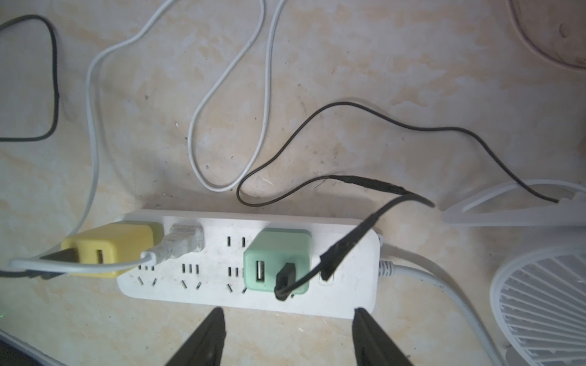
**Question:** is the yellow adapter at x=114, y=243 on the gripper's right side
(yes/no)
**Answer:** No.

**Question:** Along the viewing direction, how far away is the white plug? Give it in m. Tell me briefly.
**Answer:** Approximately 0.155 m.

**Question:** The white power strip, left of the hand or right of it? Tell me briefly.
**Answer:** That's left.

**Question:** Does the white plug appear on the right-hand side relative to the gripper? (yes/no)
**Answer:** No.

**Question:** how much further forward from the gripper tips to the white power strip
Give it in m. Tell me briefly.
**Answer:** That'd be 0.062 m.

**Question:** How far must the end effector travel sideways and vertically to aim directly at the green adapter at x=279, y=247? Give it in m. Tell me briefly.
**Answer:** That's 0.007 m to the left and 0.000 m up.

